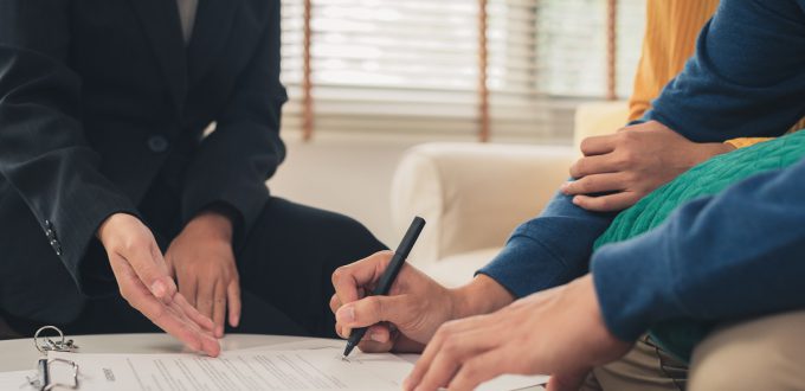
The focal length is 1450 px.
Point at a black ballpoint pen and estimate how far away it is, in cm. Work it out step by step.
Location: (390, 275)
Endpoints: (345, 357), (420, 217)
Size in the image = √((420 − 345)² + (357 − 217)²) = 159 px
Real size ≈ 13.5 cm
Distance = focal length × real size / size in the image = 1450 × 13.5 / 159 = 123.1 cm
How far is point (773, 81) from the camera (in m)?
1.339
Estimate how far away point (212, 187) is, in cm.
152.1
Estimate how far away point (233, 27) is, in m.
1.627
